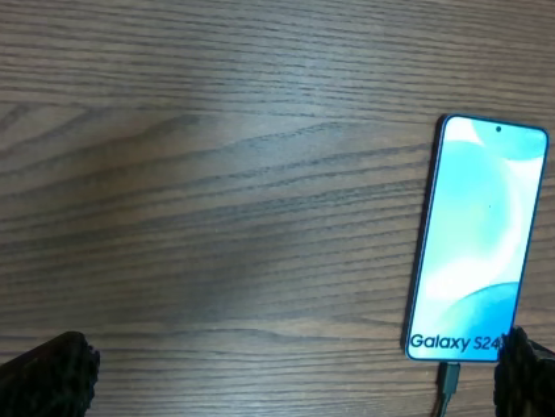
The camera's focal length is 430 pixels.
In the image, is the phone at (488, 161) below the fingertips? No
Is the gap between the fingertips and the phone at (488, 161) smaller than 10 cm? No
